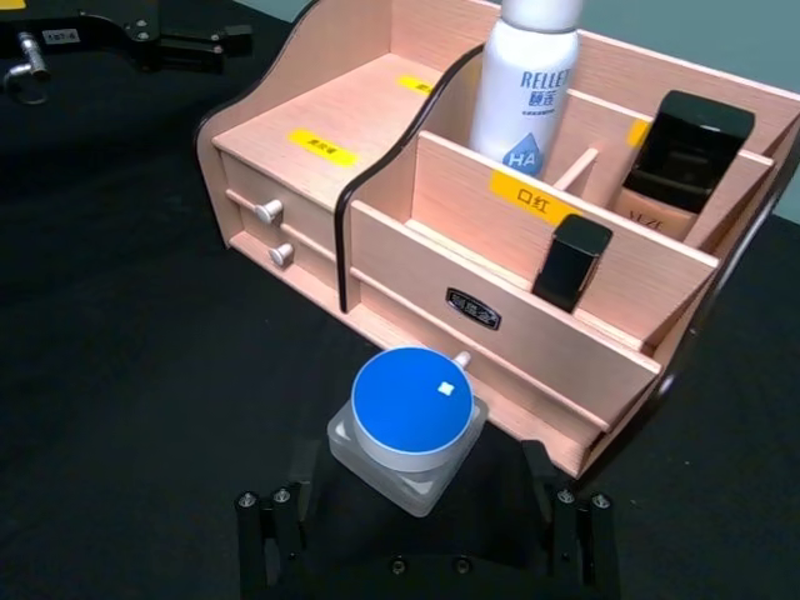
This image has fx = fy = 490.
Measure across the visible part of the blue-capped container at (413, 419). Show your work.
Physical size ≈ 7.0 cm
Edges: (367, 482), (450, 359)
Size in pixels = sqrt((450 - 367)^2 + (482 - 359)^2) = 148 px
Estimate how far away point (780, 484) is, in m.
0.252
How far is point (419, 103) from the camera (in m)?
0.333
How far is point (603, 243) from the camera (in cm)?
18.7
